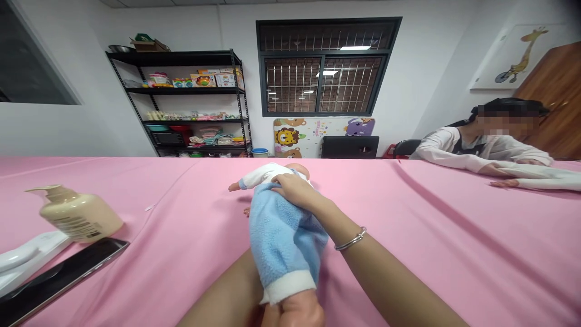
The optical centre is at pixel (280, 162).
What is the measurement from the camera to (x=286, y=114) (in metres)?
2.204

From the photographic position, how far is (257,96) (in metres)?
2.035

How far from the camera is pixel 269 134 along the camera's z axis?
2264mm

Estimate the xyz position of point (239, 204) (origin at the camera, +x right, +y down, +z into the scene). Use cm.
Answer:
(-12.6, 17.1, 44.6)

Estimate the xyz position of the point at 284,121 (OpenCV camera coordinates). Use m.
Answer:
(0.055, -0.817, 2.143)

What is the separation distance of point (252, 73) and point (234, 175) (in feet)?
6.892

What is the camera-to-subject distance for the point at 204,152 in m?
2.451

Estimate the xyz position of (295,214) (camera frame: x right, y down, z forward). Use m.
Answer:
(0.026, 0.123, 0.258)

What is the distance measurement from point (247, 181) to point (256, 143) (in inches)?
81.36

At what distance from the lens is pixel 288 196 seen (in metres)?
0.272

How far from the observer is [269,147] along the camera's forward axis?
7.767ft

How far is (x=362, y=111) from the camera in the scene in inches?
94.15

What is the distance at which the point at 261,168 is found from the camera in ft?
1.345

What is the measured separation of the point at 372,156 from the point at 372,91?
1343mm

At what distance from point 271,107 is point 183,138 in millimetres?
1850

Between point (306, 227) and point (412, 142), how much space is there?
166.7 cm

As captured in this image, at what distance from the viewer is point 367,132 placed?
2479 millimetres

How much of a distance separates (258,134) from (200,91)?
40.65 inches
